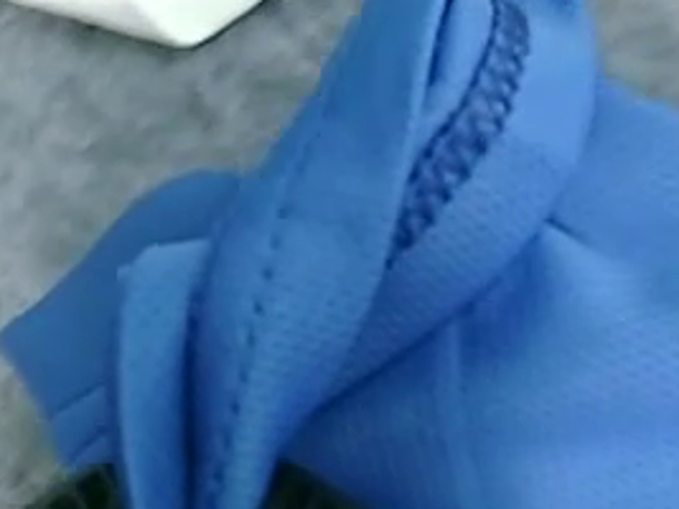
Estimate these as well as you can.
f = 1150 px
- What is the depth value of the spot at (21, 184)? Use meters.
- Around 0.202 meters.
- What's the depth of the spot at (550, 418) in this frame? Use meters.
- About 0.149 meters from the camera.
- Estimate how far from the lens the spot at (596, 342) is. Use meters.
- Approximately 0.151 meters.
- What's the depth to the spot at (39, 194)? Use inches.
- The depth is 7.9 inches.
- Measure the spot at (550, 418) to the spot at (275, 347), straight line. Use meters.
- Around 0.047 meters, point to point.
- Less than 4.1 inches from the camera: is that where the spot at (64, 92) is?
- No.
